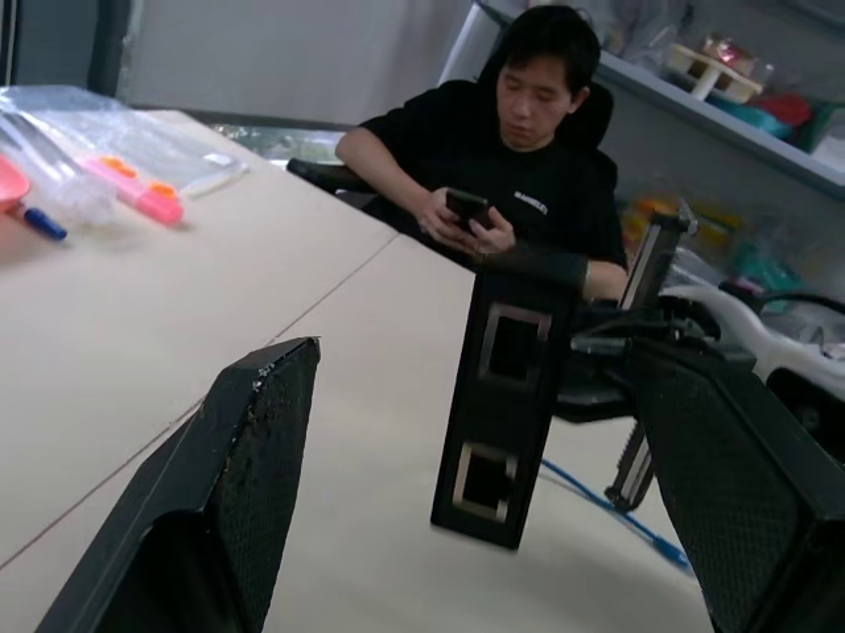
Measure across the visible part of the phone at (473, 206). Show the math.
Actual span: about 6.5 cm
Edges: (450, 210), (489, 205)
Apparent span = sqrt((489 - 450)^2 + (210 - 205)^2) = 39 px
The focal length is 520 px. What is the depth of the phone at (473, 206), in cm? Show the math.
Depth = focal length * actual span / apparent span = 520 * 6.5 / 39 = 86.7 cm
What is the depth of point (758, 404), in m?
0.07
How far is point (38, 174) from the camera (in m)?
0.39
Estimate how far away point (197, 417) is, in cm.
6.8
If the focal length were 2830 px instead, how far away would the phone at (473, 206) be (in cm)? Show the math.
Depth = focal length * actual span / apparent span = 2830 * 6.5 / 39 = 471.7 cm
